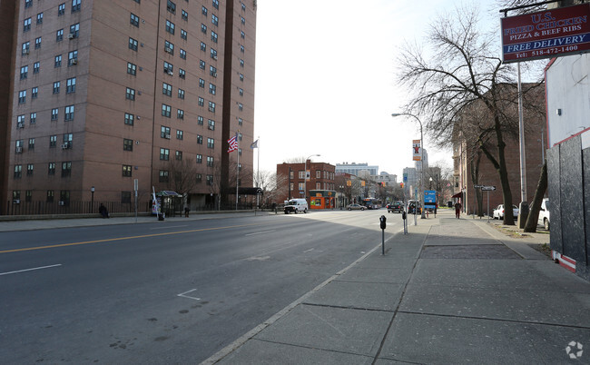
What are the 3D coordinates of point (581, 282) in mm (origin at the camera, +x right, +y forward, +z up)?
(5385, 6191, -1886)

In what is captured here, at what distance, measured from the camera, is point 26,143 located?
39.0 meters

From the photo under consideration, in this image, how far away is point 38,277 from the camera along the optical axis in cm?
676

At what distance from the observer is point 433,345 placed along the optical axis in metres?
3.62

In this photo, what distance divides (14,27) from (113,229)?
4701cm

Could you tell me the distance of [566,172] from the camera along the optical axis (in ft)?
24.8

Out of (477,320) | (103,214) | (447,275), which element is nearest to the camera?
(477,320)

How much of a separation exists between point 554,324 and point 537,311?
1.61 feet

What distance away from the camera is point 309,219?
3088 cm

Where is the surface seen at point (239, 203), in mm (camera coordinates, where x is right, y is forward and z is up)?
(-8583, 50625, -3280)

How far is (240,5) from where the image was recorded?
59.2 m

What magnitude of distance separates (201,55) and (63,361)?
51073mm

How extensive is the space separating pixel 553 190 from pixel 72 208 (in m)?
38.6

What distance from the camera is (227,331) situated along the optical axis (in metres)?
4.32

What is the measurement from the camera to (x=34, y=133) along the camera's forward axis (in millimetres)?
38156

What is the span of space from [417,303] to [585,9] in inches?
257

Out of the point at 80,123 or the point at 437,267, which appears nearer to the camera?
the point at 437,267

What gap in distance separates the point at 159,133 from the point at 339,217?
81.4ft

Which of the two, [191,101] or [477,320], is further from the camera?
[191,101]

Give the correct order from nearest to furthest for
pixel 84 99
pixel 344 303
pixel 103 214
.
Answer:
pixel 344 303
pixel 103 214
pixel 84 99

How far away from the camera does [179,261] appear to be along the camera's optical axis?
352 inches

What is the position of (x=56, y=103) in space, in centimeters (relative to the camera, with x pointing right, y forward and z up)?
(-2617, 3616, 872)

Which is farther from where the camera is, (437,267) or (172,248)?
(172,248)
